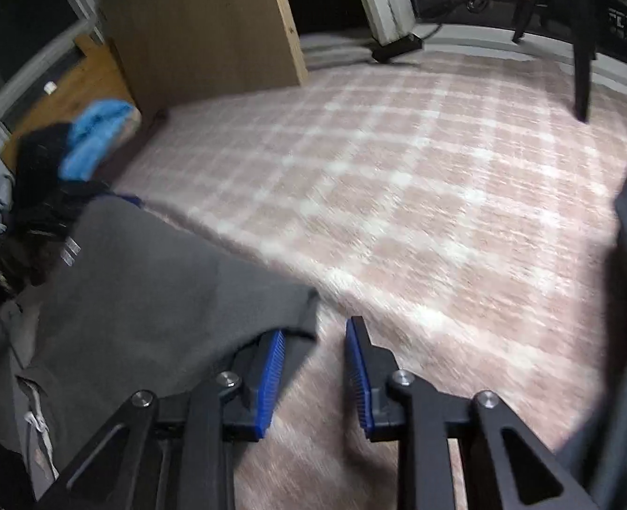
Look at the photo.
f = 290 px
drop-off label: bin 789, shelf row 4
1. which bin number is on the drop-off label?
bin 789
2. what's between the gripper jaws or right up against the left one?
edge of a dark grey cloth
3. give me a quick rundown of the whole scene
A black gripper with blue pads is reaching over a pinkish plaid fabric surface, with a dark grey cloth by its left jaw. More bunched cloth, including a bright blue piece, is piled at the left. Tan wood-like panels and a white object stand along the back.
4. How far into the scene is the grey garment located at (151, 293), counting from the camera?
~0.147 meters.
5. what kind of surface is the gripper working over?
soft pinkish-beige and white plaid fabric
